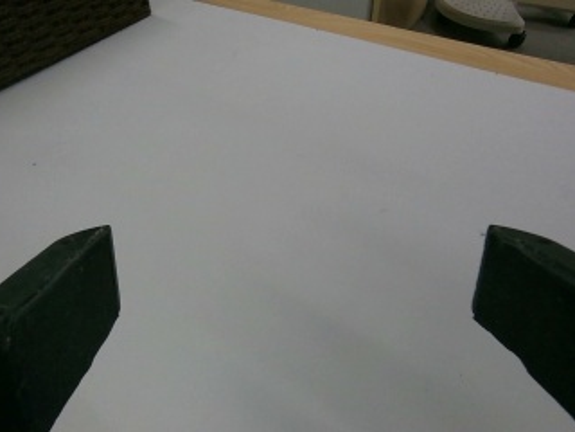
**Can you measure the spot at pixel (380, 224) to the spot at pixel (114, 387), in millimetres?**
They're about 181 millimetres apart.

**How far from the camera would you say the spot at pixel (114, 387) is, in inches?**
I'd say 7.5 inches.

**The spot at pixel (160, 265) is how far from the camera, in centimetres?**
23.9 centimetres from the camera.

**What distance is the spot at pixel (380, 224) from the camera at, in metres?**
I'd say 0.258 metres.

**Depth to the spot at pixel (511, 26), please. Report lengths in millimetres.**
Its depth is about 1554 millimetres.

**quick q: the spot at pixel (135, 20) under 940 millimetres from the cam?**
Yes

